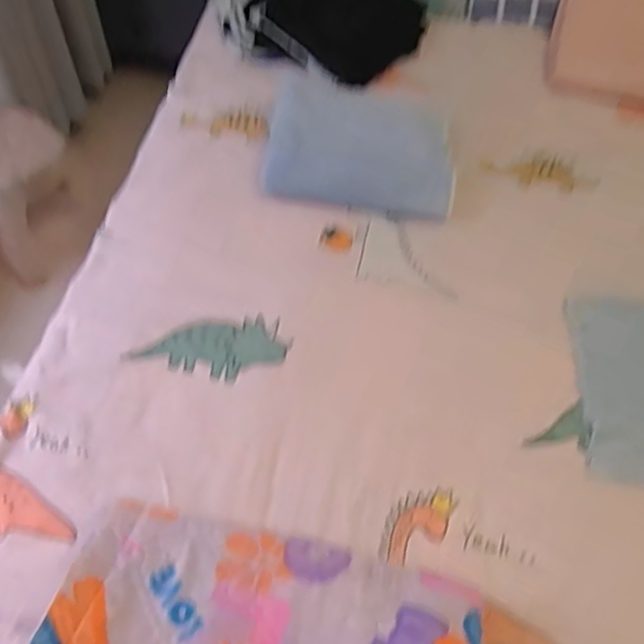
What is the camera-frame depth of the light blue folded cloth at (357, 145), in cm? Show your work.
Edges: (268, 129), (452, 159)
Real size across the line of sight ≈ 39.2 cm
Size in pixels = √((452 - 268)² + (159 - 129)²) = 186 px
Focal length ≈ 620 px
Depth = focal length · real size / size in pixels = 620 · 39.2 / 186 = 130.7 cm
